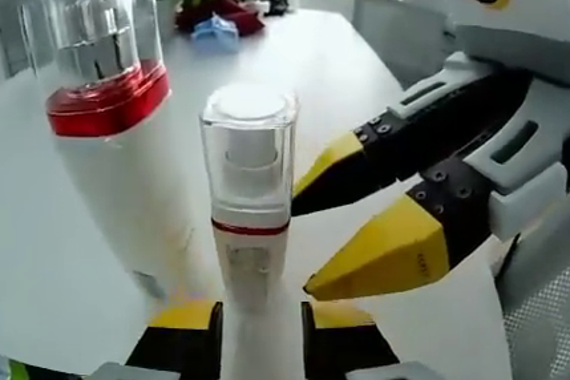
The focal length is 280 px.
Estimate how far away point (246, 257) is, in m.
0.104
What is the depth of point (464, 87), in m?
0.097
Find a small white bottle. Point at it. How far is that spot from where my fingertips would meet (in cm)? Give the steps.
Where the fingertips would meet: pixel (248, 290), depth ≈ 12.4 cm
Small white bottle: pixel (247, 120), depth ≈ 7.6 cm
Forward = object depth - fingertip depth = 7.6 - 12.4 = -4.8 cm
Right of the fingertips ≈ 0.1 cm
Down from the fingertips ≈ -6.7 cm
Straight-line distance = √(forward² + right² + down²) = √((-4.8)² + 0.1² + (-6.7)²) = 8.2 cm
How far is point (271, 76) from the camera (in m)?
0.436
